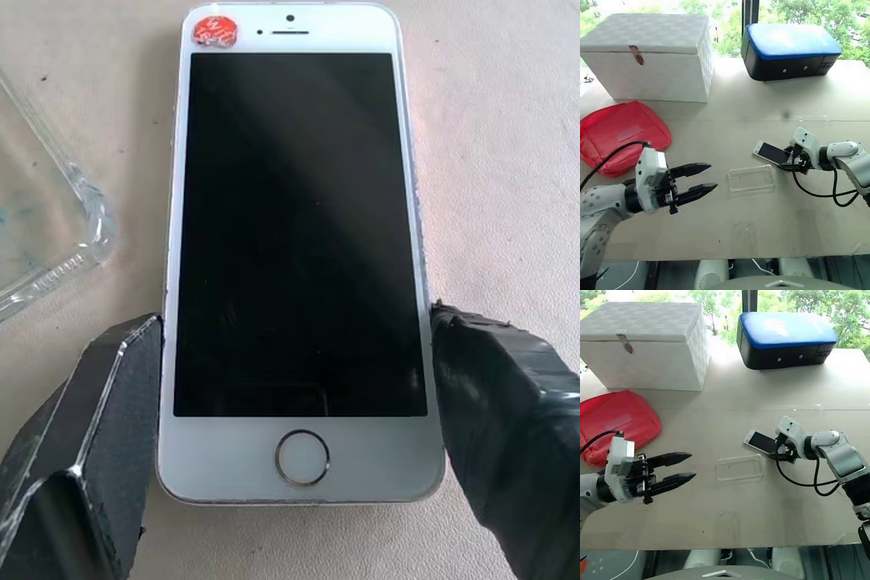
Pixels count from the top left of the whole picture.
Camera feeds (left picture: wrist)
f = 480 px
> Tell me the distance between the camera and the slim white smartphone seen at x=296, y=254. I need it in millimetres. Digits only.
105
> Tell me the distance between the camera and the surface at x=433, y=444. I need it in millimetres. Digits only.
94
> Tell me the distance between the camera and the surface at x=548, y=385. I need it in millimetres. Digits only.
68
> Tell me the distance between the camera and the surface at x=274, y=34. I need it in millimetres. Digits only.
122
> Tell me the distance between the camera and the surface at x=415, y=406. I need it in millimetres. Digits only.
95
> Tell me the distance between the camera and the surface at x=378, y=384. I need it in millimetres. Digits only.
97
